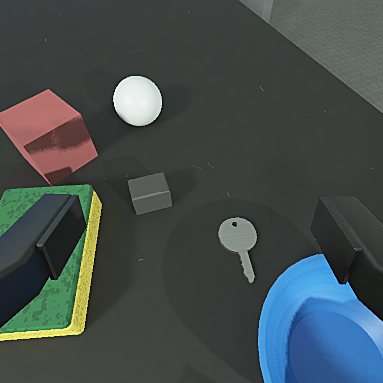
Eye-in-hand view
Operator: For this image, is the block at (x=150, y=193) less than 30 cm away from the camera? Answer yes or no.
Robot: yes
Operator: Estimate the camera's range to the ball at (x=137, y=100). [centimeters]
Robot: It's roughly 22.7 cm from the lens.
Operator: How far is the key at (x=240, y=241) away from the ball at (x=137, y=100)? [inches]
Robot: 5.6 in or so.
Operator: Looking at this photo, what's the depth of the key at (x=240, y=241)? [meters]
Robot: About 0.186 m.
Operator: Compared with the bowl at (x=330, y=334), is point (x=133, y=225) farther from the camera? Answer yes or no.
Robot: yes
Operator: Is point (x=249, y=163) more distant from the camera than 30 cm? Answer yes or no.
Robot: no
